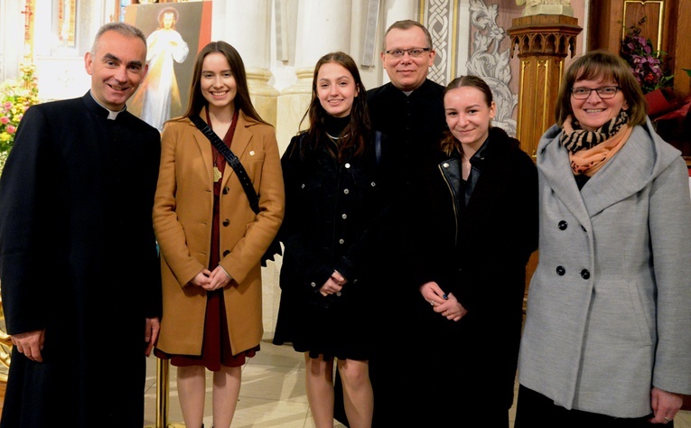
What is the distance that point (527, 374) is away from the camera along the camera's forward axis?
231cm

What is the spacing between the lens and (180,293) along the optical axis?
2727 mm

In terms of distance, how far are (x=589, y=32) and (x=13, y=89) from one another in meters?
4.35

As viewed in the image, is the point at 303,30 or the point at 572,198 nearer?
the point at 572,198

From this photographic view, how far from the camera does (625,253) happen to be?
2.12m

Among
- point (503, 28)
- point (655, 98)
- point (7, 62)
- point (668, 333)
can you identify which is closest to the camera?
point (668, 333)

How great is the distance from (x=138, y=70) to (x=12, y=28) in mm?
12261

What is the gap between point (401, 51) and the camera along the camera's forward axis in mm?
3113

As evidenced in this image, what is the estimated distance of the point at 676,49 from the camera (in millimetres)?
5195

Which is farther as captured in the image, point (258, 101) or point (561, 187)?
point (258, 101)

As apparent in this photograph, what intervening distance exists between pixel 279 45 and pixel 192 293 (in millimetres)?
3103

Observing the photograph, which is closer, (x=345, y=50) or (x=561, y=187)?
(x=561, y=187)

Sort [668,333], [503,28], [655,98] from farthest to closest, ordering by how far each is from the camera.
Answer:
[503,28] → [655,98] → [668,333]

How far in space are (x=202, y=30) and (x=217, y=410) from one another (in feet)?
11.1

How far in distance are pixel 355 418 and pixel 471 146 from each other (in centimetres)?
125

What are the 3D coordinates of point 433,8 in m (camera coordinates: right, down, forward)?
(0.76, -1.77, 5.87)

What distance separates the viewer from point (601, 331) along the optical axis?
2.14 metres

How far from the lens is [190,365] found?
2791mm

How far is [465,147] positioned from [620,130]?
1.95 ft

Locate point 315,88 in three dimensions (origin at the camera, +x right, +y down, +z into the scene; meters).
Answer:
(-0.12, -0.52, 2.85)

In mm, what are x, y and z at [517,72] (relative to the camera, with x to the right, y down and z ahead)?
(1476, -1215, 5852)

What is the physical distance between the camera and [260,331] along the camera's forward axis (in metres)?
2.89

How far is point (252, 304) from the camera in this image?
2.82 metres
